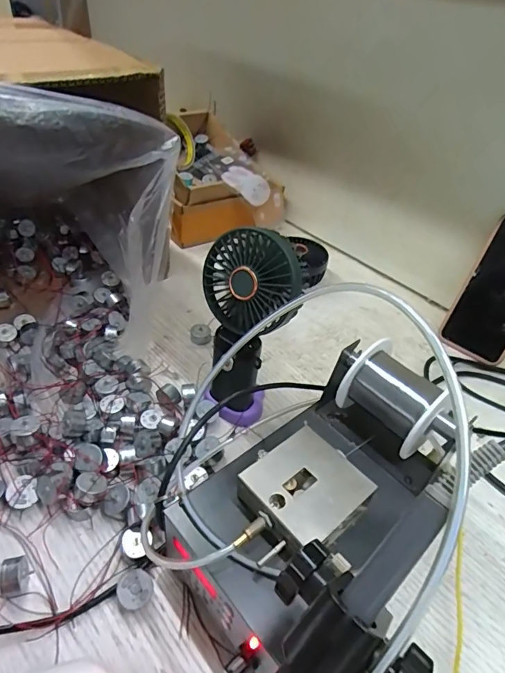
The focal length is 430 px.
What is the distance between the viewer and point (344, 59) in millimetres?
560

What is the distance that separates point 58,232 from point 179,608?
19.26 inches

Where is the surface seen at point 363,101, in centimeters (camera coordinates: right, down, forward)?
(14.9, -31.5, 57.9)

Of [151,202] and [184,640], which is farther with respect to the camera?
[151,202]

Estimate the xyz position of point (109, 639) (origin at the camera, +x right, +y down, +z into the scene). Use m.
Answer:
(-0.095, 0.201, 0.286)

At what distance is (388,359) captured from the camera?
0.32 meters

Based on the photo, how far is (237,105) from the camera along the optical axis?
801 millimetres

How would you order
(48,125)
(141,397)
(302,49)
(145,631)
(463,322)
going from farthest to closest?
(463,322), (302,49), (141,397), (48,125), (145,631)

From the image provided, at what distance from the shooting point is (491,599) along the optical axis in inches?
12.65

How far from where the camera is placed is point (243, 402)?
1.375ft

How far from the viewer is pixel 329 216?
26.84 inches

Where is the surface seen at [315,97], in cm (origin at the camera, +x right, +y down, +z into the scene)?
(9.1, -34.5, 62.3)

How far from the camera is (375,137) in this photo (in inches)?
23.46

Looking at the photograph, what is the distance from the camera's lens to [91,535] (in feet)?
1.09

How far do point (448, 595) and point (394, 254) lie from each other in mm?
453

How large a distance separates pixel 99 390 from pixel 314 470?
0.24m

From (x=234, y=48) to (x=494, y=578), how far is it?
0.76m

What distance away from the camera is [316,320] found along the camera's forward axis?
22.13 inches

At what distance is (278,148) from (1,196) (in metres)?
0.43

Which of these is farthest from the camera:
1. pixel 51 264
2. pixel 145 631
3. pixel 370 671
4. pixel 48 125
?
pixel 51 264

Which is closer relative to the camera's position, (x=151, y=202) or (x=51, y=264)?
(x=151, y=202)

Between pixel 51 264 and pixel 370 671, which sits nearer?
pixel 370 671

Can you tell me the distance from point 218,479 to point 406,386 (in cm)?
14.7
